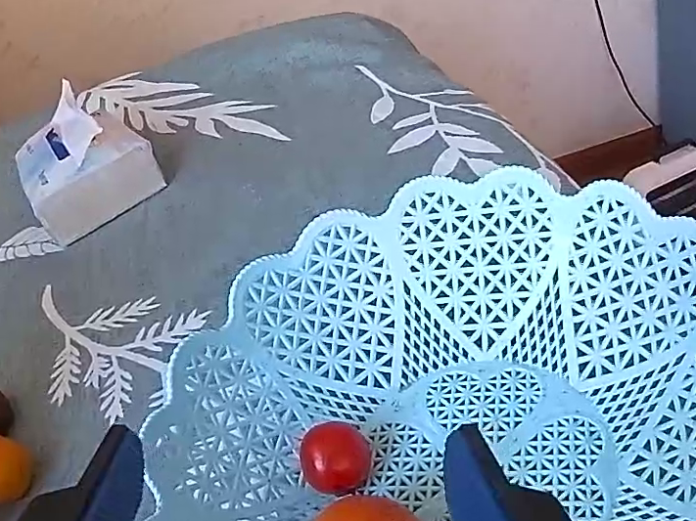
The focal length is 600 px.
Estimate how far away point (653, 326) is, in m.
0.193
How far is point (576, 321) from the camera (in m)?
0.219
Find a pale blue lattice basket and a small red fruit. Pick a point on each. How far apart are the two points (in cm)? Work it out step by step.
Pale blue lattice basket: at (585, 326), depth ≈ 21.6 cm
Small red fruit: at (335, 455), depth ≈ 20.8 cm
Offset in the image plane ≈ 10.9 cm
Depth offset = 21.6 − 20.8 = 0.8 cm
Distance = √(offset in the image plane² + depth offset²) = √(10.9² + 0.8²) = 10.9 cm
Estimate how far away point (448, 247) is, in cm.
24.7
